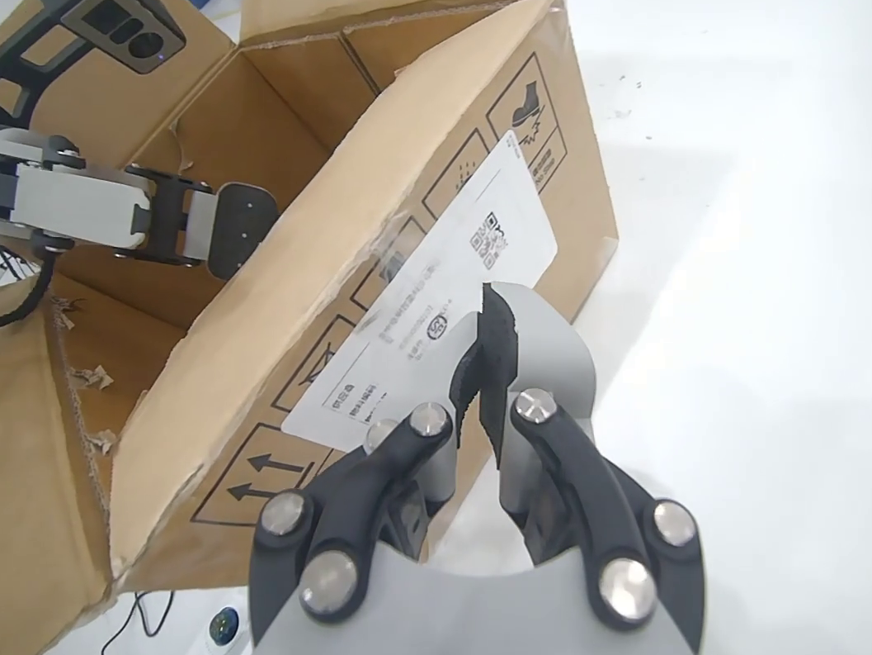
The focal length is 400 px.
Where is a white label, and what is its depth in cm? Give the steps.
Pixel: (444, 291)
Edge pixels: (333, 448), (534, 189)
Apparent size = sqrt((534 - 333)**2 + (448 - 189)**2) = 328 px
Actual size ~ 12.9 cm
Depth = focal length * actual size / apparent size = 400 * 12.9 / 328 = 15.7 cm
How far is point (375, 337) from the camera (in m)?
0.13
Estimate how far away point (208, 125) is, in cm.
31.4
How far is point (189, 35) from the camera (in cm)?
29.1
